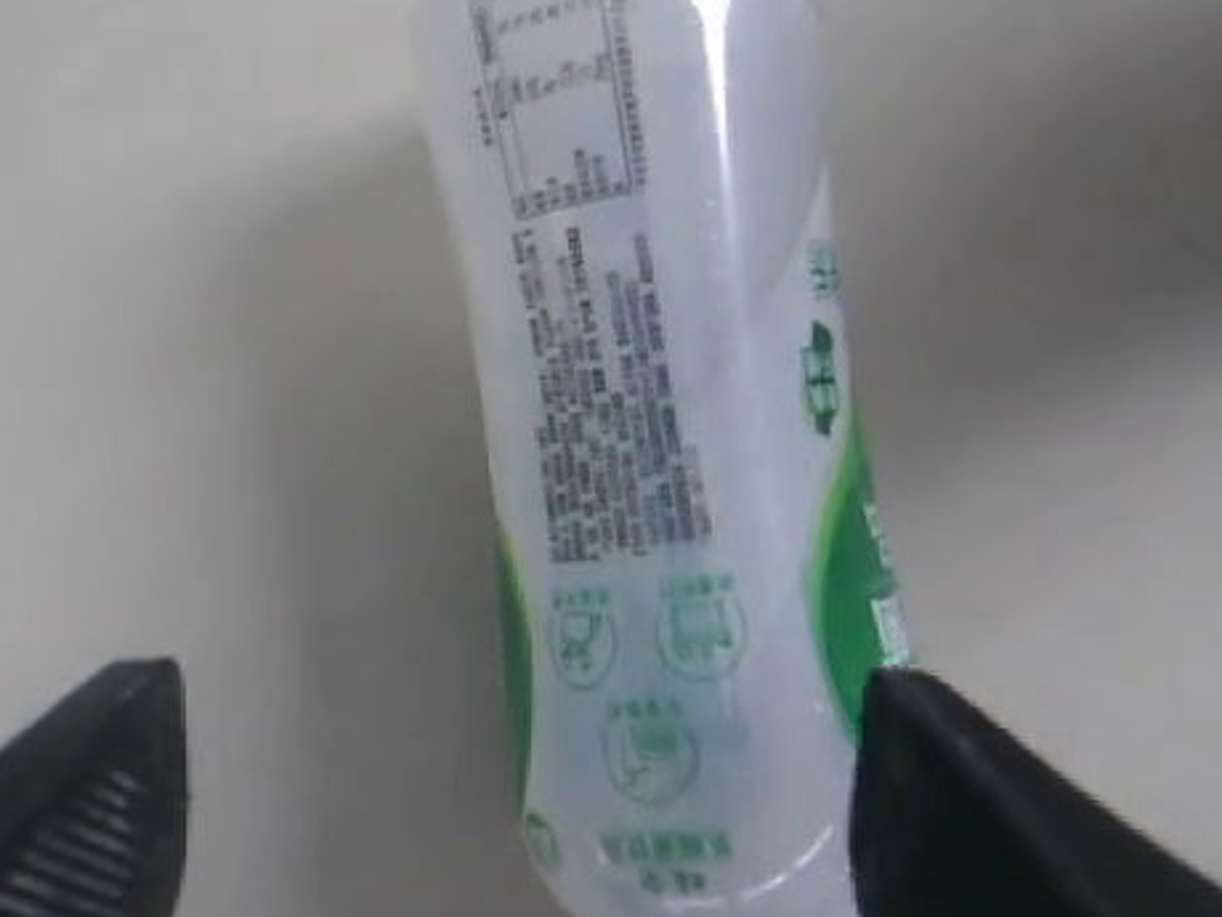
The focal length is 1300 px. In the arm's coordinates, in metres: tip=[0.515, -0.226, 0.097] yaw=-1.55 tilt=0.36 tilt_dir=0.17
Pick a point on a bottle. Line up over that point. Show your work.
Bottle: at (617, 67)
Spot straight below the gripper: (557, 636)
Error right in the picture ≈ 0.008 m
Error up in the picture ≈ 0.079 m
Picture right, in the arm's axes = (cos(yaw), sin(yaw)) = (cos(-1.55), sin(-1.55)) = (0.021, -1.000)
Picture up, in the arm's axes = (-sin(yaw), cos(yaw)) = (1.000, 0.021)
Move = error right * picture right + error up * picture up = 0.008 * (0.021, -1.000) + 0.079 * (1.000, 0.021) = (0.079, -0.006) m
Goal = tip + move = (0.515, -0.226) + (0.079, -0.006) = (0.594, -0.232) m
Distance to move = sqrt(0.079^2 + (-0.006)^2) = 0.079 m
Lined up already (within 0.02 m)? 0.079 >= 0.02, so no
